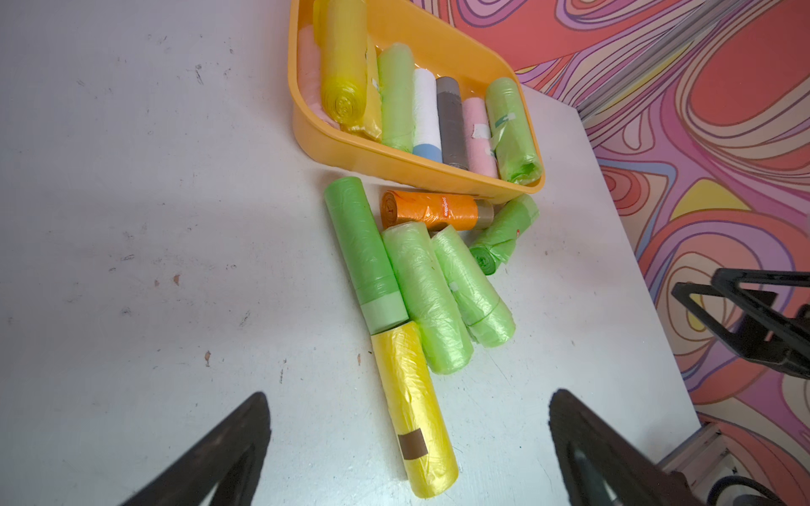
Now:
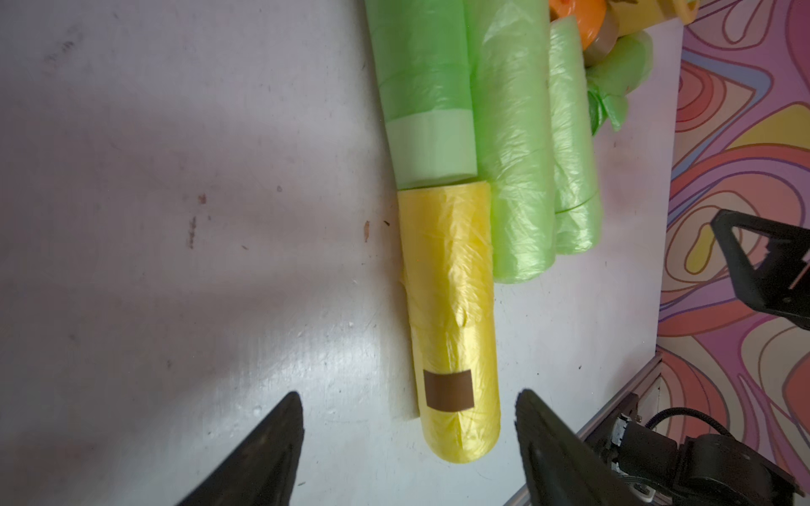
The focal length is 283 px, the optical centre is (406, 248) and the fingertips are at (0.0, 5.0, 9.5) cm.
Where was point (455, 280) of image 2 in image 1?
[400, 376]
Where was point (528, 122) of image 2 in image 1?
[427, 287]
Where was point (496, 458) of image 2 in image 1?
out of view
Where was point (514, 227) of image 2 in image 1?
[438, 340]
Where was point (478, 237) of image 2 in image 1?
[409, 351]
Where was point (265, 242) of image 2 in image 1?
[310, 375]
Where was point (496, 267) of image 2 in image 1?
[435, 365]
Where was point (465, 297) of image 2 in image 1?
[408, 385]
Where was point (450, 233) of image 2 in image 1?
[393, 352]
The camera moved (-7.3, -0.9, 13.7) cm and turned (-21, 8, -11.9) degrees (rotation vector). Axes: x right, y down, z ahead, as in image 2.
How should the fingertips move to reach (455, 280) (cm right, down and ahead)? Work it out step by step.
Same point in image 1: (400, 376)
Lens distortion: small
With the camera's turn undone = (400, 376) rotated by (21, -8, 11.9) degrees = (348, 259)
Shift in x = 348 − 455 = -107 px
Pixels from centre = 348 − 406 = -58 px
Depth = (focal length × move right − pixels from centre × move ahead) ÷ shift = (283 × (-7.3) − (-58) × 13.7) ÷ (-107) = (-2065.9 − (-794.6)) ÷ (-107) = -1271.3 ÷ (-107) = 11.9 cm
Right of the camera = (x − centre x) × depth ÷ focal length = (455 − 406) × 11.9 ÷ 283 = 2.1 cm
Down from the camera = (y − centre y) × depth ÷ focal length = (280 − 248) × 11.9 ÷ 283 = 1.3 cm
Offset = (right, down, depth) − fingertips = (2.1, 1.3, 11.9) − (0.0, 5.0, 9.5) = (2.1, -3.7, 2.4) cm
Between the fingers? no
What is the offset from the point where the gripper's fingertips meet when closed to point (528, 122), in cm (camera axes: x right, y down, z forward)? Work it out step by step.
Same point in image 1: (427, 287)
Lens distortion: small
With the camera's turn undone = (427, 287) rotated by (21, -8, 11.9) degrees = (390, 182)
Shift in x = 390 − 528 = -138 px
Pixels from centre = 390 − 406 = -16 px
Depth = (focal length × move right − pixels from centre × move ahead) ÷ shift = (283 × (-7.3) − (-16) × 13.7) ÷ (-138) = (-2065.9 − (-219.2)) ÷ (-138) = -1846.7 ÷ (-138) = 13.4 cm
Right of the camera ≈ 5.8 cm
Down from the camera ≈ -5.6 cm
Offset = (right, down, depth) − fingertips = (5.8, -5.6, 13.4) − (0.0, 5.0, 9.5) = (5.8, -10.6, 3.9) cm
Between the fingers? no
